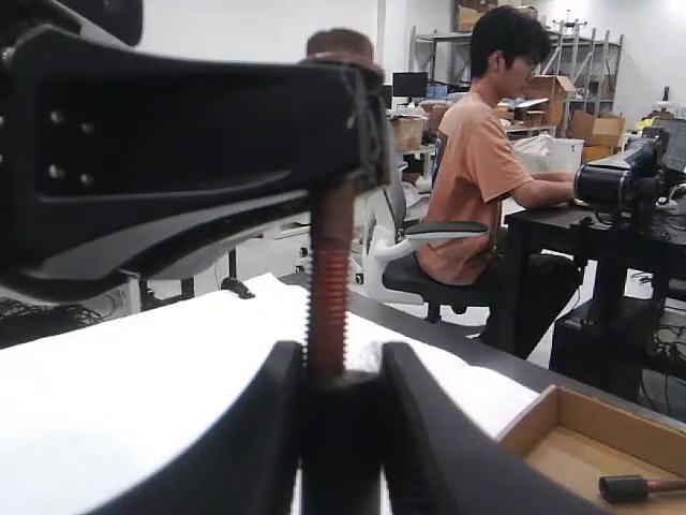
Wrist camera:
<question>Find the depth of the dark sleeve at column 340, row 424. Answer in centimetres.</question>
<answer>10.1 centimetres from the camera.</answer>
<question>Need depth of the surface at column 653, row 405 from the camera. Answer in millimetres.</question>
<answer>It's 1936 millimetres away.</answer>
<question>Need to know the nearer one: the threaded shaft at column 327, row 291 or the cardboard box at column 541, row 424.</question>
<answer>The threaded shaft is nearer the lens.</answer>
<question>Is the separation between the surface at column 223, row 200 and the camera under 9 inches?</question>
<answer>yes</answer>
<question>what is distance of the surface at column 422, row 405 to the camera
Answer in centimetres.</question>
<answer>It's about 8.8 centimetres away.</answer>
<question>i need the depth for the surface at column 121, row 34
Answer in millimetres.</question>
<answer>Approximately 194 millimetres.</answer>
